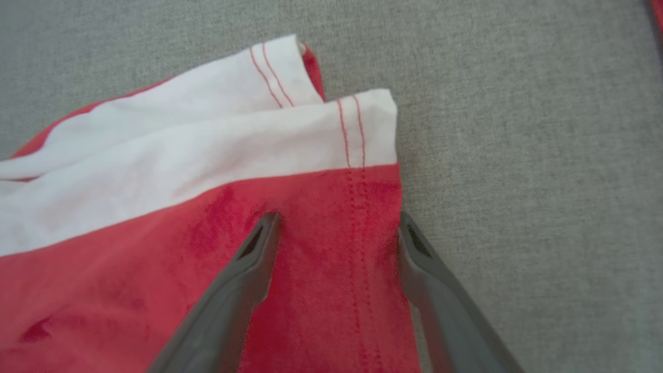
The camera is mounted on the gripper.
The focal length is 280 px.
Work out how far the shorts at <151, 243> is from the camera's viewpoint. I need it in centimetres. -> Approx. 10.3 centimetres
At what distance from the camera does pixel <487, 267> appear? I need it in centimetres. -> Approx. 9.1 centimetres
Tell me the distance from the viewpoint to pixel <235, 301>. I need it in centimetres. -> Approx. 7.0 centimetres
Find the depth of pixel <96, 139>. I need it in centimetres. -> Approx. 11.2 centimetres
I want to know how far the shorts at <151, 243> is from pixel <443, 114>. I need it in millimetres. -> Approx. 114 millimetres
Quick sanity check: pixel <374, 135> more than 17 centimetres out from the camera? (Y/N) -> N
